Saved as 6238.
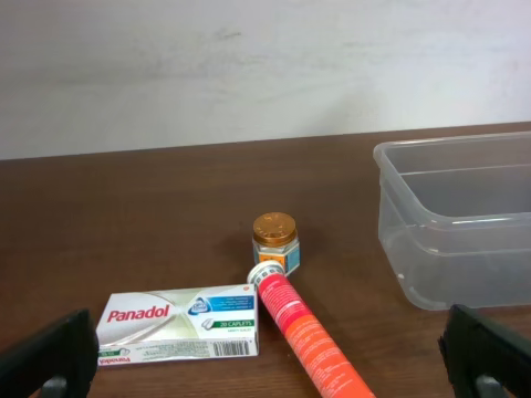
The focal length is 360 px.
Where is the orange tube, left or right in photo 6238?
Right
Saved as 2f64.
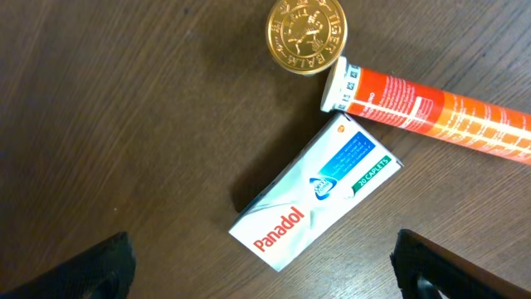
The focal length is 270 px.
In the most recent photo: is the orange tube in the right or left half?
Right
